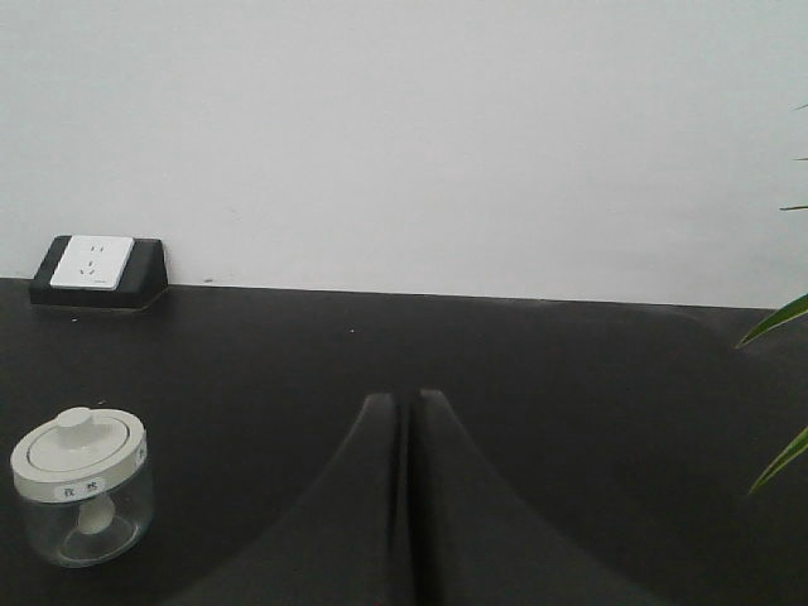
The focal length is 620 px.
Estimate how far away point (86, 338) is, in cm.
73.2
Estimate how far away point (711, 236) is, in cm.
84.7
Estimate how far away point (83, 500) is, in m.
0.390
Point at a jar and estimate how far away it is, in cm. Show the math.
Position in the image: (82, 485)
Edges: (69, 410), (104, 562)
Size in the image = sqrt((104 - 69)**2 + (562 - 410)**2) = 156 px
Real size ~ 10.4 cm
Distance = focal length * real size / size in the image = 620 * 10.4 / 156 = 41.3 cm
